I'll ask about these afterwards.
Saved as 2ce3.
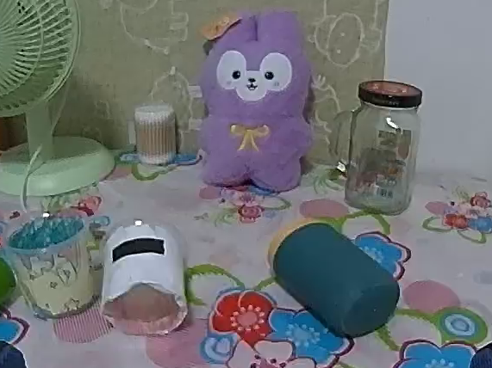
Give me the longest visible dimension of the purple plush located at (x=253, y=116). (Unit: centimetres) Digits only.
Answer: 22.0
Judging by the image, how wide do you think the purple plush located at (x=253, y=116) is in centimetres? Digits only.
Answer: 13.4
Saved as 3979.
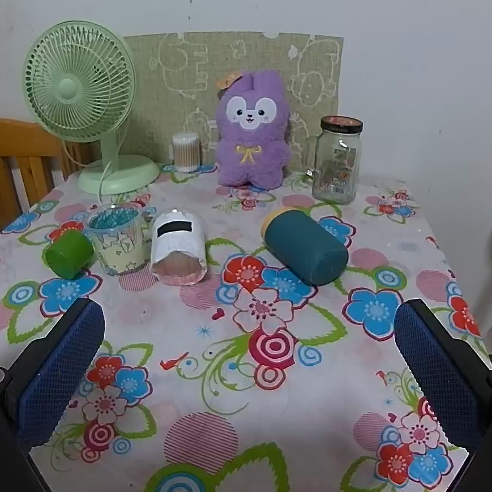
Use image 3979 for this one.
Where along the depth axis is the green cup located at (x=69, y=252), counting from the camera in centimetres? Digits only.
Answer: 39.0
